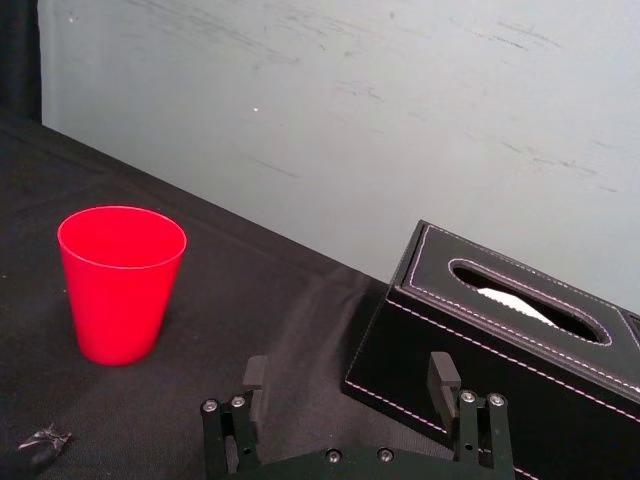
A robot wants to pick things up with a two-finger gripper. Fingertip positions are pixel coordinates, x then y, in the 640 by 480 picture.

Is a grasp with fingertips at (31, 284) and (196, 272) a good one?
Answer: Yes

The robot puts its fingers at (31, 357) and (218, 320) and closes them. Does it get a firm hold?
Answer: No

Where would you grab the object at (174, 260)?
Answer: [[35, 275], [197, 280]]

